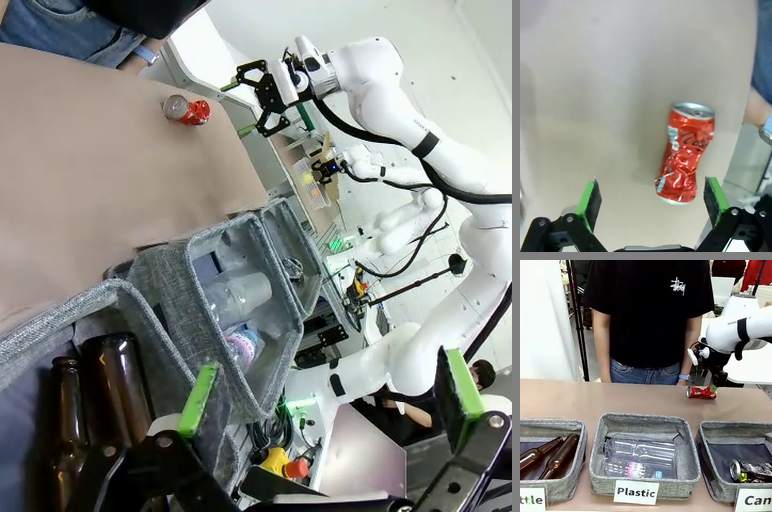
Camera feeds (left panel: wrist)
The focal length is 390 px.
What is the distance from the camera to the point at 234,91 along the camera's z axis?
1304 millimetres

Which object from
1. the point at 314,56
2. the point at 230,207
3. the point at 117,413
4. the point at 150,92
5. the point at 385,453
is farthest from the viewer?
the point at 385,453

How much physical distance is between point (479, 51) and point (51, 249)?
369.8 centimetres

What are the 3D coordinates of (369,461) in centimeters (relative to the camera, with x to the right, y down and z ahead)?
(33.4, 60.9, 100.3)

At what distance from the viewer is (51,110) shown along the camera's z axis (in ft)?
1.411

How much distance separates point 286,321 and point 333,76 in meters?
0.450

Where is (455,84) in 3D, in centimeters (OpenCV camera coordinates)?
(174.4, -151.3, 285.5)

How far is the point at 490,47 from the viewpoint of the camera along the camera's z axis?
2.590 meters

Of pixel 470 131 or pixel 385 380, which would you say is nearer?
pixel 385 380

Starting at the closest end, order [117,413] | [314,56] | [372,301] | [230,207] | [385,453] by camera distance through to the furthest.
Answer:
[117,413], [314,56], [230,207], [385,453], [372,301]

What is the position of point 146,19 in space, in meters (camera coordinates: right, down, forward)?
(-0.190, -0.407, 0.564)

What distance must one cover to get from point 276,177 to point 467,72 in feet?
7.381

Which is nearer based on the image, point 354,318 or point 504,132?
point 354,318

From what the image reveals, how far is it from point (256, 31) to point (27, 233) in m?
3.394

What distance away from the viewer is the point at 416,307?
3375mm

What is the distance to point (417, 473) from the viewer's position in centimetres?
276.1

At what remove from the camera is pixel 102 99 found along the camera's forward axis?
541 millimetres

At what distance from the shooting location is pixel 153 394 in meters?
0.363

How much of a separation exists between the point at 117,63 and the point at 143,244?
0.390 m

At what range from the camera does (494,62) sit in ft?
8.711

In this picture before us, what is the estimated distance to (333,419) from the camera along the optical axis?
0.956 m

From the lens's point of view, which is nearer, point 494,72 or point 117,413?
point 117,413

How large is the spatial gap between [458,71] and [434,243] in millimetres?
1574
